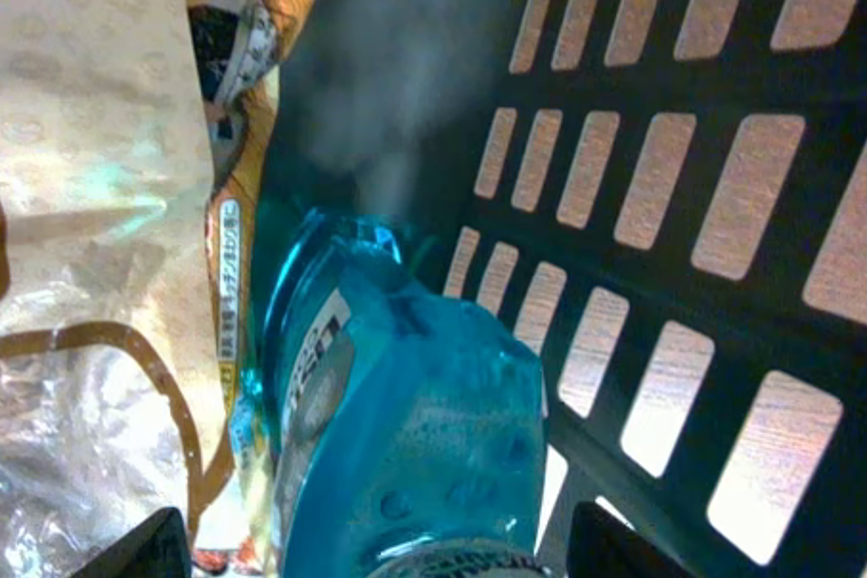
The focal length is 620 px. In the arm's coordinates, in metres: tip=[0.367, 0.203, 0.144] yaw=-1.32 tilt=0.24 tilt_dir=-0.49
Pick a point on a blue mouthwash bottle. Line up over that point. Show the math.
Blue mouthwash bottle: at (400, 414)
Spot straight below the gripper: (375, 538)
Gap right in the picture ≈ 0.003 m
Gap up in the picture ≈ 0.022 m
Picture right, in the arm's axes = (cos(yaw), sin(yaw)) = (cos(-1.32), sin(-1.32)) = (0.248, -0.969)
Picture up, in the arm's axes = (-sin(yaw), cos(yaw)) = (0.969, 0.248)
Move = gap right × picture right + gap up × picture up = 0.003 × (0.248, -0.969) + 0.022 × (0.969, 0.248) = (0.022, 0.003) m
New position = tip + move = (0.367, 0.203) + (0.022, 0.003) = (0.389, 0.206) m
Distance to move = √(0.022² + 0.003²) = 0.022 m
Already lined up (within 0.02 m)? 0.022 ≥ 0.02, so no
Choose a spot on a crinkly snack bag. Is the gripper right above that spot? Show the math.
Crinkly snack bag: at (0, 337)
Spot straight below the gripper: (375, 538)
Gap right in the picture ≈ -0.075 m
Gap up in the picture ≈ 0.016 m
Picture right, in the arm's axes = (cos(yaw), sin(yaw)) = (cos(-1.32), sin(-1.32)) = (0.248, -0.969)
Picture up, in the arm's axes = (-sin(yaw), cos(yaw)) = (0.969, 0.248)
Move = gap right × picture right + gap up × picture up = -0.075 × (0.248, -0.969) + 0.016 × (0.969, 0.248) = (-0.003, 0.077) m
New position = tip + move = (0.367, 0.203) + (-0.003, 0.077) = (0.364, 0.280) m
Distance to move = √((-0.003)² + 0.077²) = 0.077 m
Lined up (within 0.02 m)? 0.077 ≥ 0.02, so no
